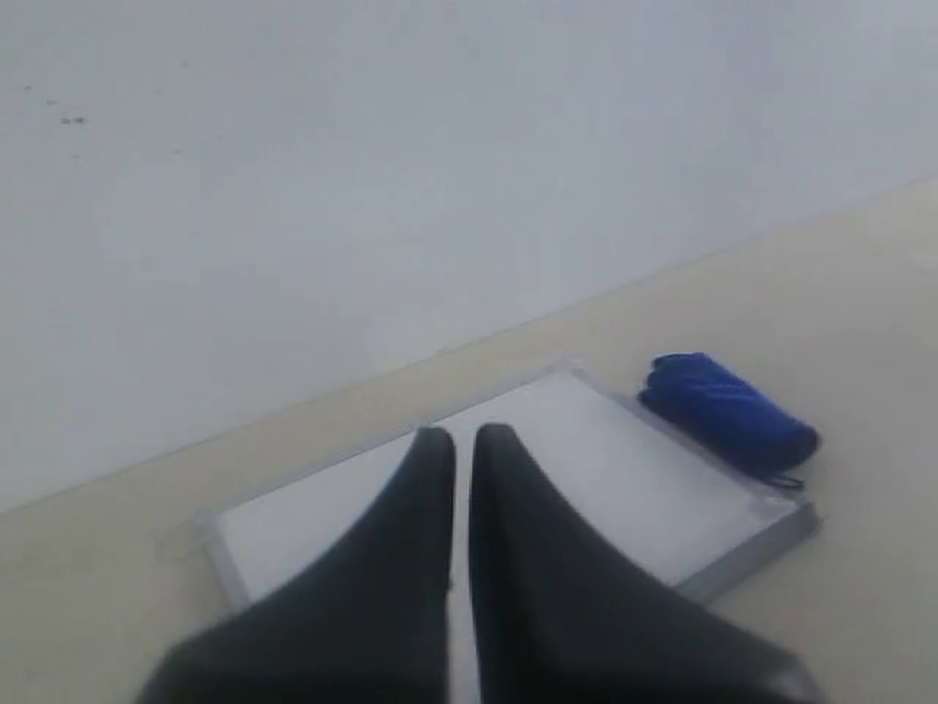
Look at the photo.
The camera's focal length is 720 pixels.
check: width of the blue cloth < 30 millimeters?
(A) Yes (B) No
B
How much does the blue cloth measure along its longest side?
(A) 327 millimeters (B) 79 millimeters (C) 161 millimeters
C
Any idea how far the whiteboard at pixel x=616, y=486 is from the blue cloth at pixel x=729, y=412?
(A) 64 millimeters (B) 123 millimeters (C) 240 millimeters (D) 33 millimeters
B
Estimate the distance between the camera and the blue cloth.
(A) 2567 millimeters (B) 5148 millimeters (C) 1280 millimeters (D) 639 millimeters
D
